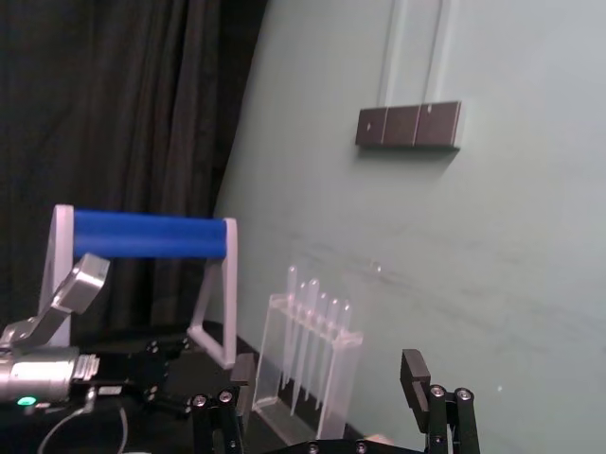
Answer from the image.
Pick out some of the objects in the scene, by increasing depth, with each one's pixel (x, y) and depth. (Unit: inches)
brown wall switch: [439, 125]; 29.5 in
brown wall switch: [401, 122]; 32.5 in
brown wall switch: [371, 122]; 35.1 in
black curtain: [105, 104]; 42.8 in

